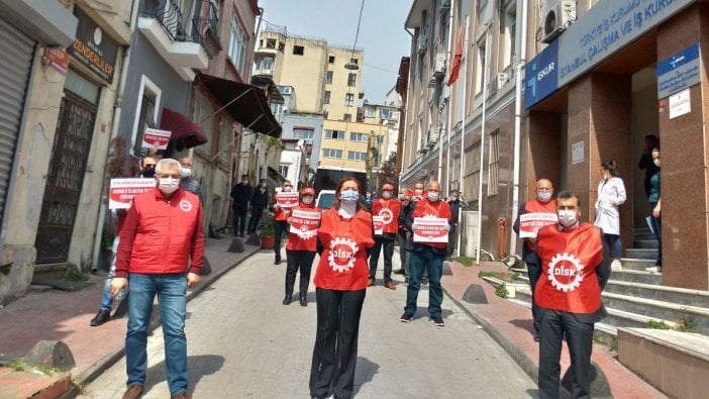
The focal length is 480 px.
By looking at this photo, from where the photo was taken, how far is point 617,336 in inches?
210

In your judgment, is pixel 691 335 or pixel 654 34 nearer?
pixel 691 335

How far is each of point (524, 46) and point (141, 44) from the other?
9572 millimetres

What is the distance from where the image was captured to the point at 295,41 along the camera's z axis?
204ft

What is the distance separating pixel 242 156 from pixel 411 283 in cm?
1741

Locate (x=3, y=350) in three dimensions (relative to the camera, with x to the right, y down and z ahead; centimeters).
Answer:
(-331, 142, 452)

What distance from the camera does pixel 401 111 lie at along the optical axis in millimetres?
38062

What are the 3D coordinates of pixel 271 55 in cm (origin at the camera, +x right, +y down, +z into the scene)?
(-1050, -1821, 6038)

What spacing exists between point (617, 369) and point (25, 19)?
812cm

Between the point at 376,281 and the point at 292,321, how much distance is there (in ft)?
13.5

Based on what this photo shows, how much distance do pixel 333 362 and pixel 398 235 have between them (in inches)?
301

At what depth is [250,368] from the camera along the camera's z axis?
4.74 m

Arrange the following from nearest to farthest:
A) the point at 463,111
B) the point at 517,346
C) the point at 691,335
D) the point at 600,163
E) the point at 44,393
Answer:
1. the point at 44,393
2. the point at 691,335
3. the point at 517,346
4. the point at 600,163
5. the point at 463,111

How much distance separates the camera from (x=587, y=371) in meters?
3.74

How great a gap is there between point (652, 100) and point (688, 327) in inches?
296

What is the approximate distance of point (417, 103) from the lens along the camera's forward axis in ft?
96.4

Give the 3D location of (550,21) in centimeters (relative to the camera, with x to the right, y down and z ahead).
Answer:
(456, -413, 1112)

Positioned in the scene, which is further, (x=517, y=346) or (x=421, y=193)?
(x=421, y=193)

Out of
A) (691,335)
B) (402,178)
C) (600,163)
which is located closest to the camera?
(691,335)

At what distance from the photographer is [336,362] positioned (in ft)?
13.5

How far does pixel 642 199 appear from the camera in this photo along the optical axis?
1023 centimetres

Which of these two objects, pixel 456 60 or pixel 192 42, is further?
pixel 456 60

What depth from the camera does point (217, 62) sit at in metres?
16.1
